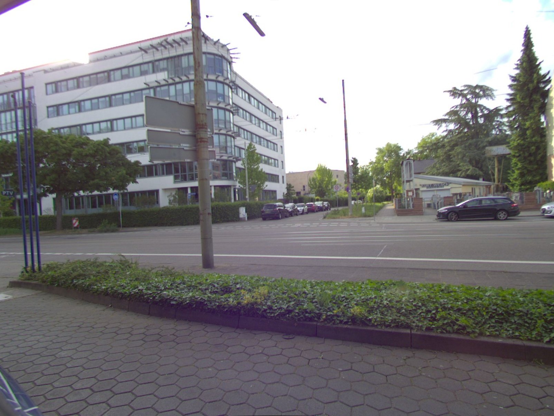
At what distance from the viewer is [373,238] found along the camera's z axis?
48.7ft

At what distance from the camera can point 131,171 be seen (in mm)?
32942

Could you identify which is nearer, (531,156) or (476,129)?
(531,156)

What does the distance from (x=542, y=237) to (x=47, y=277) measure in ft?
49.4

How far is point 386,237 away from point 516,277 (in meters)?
8.10

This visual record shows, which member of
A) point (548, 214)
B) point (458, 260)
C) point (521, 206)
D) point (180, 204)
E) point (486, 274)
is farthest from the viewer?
point (180, 204)

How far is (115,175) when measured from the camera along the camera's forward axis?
31163 mm

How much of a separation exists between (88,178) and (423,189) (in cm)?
3710

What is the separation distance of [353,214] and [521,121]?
2436 centimetres

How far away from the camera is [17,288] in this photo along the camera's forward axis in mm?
7596

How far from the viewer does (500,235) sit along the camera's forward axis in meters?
13.3

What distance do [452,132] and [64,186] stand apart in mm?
74777

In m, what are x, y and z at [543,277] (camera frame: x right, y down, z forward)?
(5.02, 1.28, 6.53)

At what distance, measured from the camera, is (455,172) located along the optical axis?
7846 cm

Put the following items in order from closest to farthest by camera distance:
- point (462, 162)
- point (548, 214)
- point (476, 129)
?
point (548, 214), point (462, 162), point (476, 129)

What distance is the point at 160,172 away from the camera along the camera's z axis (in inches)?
1680

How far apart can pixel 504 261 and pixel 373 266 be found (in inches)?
129

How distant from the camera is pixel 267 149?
6457 cm

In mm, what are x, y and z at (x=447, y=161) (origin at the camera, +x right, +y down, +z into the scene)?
(36968, -9951, 75084)

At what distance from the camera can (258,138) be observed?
60.3 m

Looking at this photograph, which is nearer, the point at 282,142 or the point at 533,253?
the point at 533,253

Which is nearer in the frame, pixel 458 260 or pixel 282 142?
pixel 458 260

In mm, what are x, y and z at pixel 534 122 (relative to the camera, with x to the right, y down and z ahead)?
(27778, -8922, 37249)
